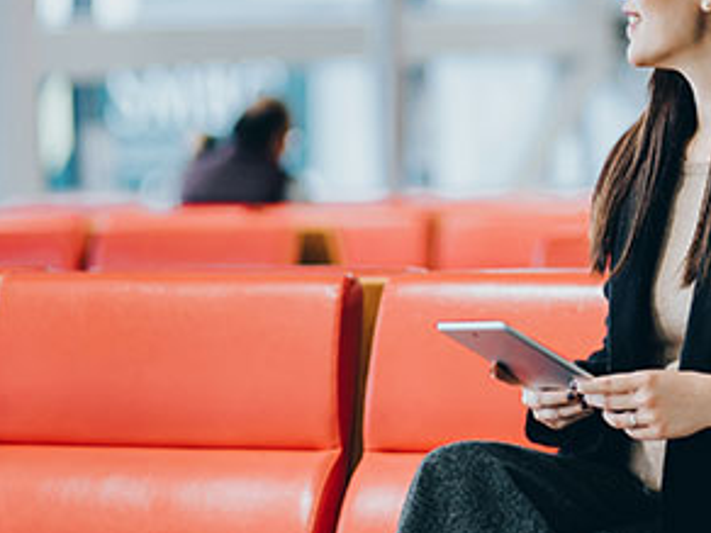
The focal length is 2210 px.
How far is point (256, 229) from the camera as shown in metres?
7.23

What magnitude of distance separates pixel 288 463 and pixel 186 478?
187 mm

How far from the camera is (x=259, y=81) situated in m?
20.3

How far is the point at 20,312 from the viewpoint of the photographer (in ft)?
13.6

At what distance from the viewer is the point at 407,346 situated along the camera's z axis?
3891 mm

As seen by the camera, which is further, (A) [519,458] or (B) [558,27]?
(B) [558,27]

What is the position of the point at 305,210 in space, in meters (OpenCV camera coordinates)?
(-0.21, -0.23, 9.13)

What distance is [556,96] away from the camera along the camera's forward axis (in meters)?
22.0

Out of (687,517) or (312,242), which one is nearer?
(687,517)

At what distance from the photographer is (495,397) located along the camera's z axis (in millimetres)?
3810

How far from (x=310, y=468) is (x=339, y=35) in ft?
52.6

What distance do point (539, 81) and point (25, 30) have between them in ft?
23.4

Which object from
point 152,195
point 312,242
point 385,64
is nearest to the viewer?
point 312,242

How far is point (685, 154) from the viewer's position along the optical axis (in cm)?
330

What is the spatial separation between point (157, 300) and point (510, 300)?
26.3 inches

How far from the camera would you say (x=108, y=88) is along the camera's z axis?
19.0 meters

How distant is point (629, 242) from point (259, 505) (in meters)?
0.98

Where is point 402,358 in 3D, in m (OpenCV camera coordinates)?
(0.08, 0.16, 3.89)

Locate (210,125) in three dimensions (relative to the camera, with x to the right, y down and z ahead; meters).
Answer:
(-1.35, -1.32, 20.70)

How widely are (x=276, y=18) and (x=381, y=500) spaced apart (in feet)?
53.4

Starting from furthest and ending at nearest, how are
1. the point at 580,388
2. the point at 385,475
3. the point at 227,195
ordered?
the point at 227,195
the point at 385,475
the point at 580,388

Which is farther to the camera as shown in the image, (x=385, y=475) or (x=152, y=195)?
(x=152, y=195)

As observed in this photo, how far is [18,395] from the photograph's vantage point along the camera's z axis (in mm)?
4105
